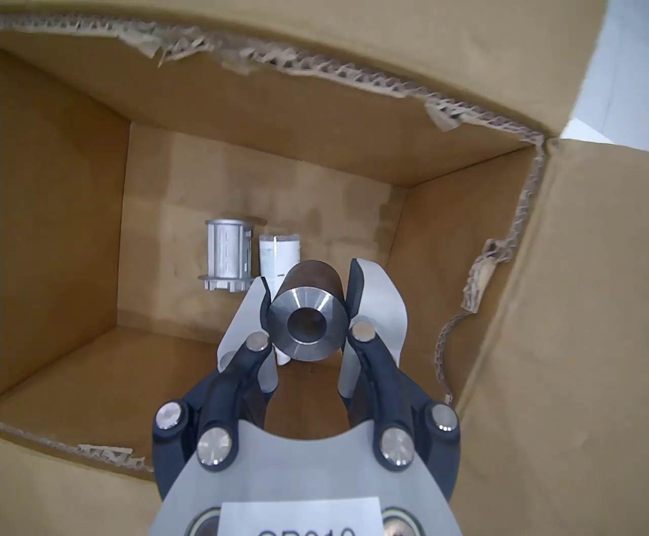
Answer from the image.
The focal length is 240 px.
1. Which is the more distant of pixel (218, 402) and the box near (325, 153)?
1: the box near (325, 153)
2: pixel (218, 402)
1: the box near (325, 153)
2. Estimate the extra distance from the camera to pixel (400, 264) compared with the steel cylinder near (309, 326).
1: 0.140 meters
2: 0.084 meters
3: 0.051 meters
1: 0.140 meters
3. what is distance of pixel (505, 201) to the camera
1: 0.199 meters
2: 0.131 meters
2: 0.131 meters
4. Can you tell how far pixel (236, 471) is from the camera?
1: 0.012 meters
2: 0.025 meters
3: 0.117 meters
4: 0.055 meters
4: 0.055 meters
